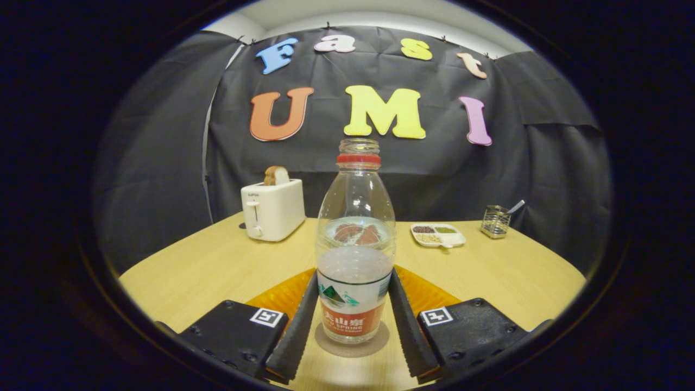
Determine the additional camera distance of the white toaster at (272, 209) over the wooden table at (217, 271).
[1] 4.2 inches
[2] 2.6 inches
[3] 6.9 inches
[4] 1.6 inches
[3] 6.9 inches
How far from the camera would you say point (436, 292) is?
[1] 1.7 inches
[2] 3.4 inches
[2] 3.4 inches
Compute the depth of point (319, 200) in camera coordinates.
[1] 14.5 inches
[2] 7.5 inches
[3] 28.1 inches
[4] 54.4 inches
[3] 28.1 inches
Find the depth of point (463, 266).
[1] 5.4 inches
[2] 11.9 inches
[2] 11.9 inches
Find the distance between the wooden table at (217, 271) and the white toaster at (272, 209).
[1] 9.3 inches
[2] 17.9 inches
[1] 9.3 inches
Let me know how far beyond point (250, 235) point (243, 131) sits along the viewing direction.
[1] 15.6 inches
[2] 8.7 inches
[2] 8.7 inches
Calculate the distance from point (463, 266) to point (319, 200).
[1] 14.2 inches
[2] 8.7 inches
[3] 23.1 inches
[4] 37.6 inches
[3] 23.1 inches
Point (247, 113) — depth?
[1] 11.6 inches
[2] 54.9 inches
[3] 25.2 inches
[3] 25.2 inches
